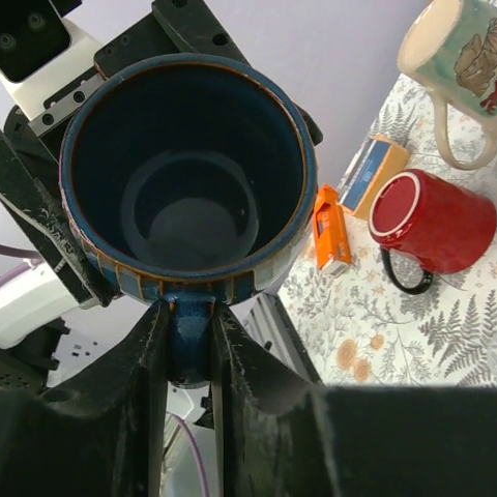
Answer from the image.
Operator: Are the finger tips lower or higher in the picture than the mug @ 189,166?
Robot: lower
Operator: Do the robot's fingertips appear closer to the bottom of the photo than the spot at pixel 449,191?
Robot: yes
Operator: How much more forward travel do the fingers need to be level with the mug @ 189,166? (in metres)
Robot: about 0.061 metres
